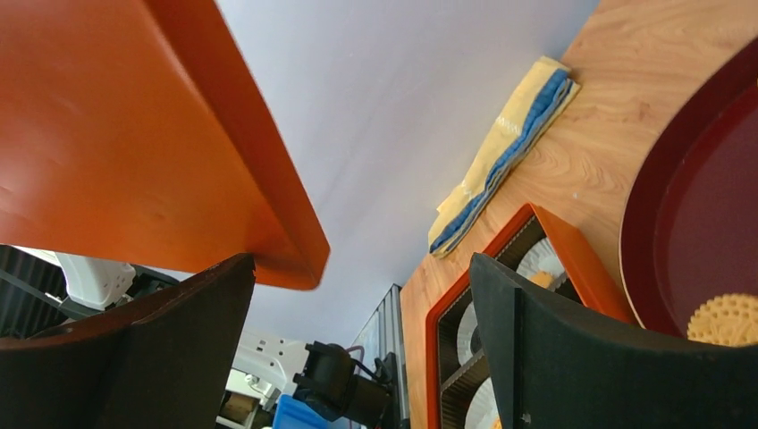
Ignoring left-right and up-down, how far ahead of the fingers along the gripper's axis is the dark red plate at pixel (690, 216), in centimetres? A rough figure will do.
roughly 10 cm
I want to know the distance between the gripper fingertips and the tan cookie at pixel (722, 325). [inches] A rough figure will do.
roughly 9 in
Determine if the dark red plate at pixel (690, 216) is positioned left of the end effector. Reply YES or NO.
NO
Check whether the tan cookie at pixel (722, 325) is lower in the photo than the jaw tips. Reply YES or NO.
YES
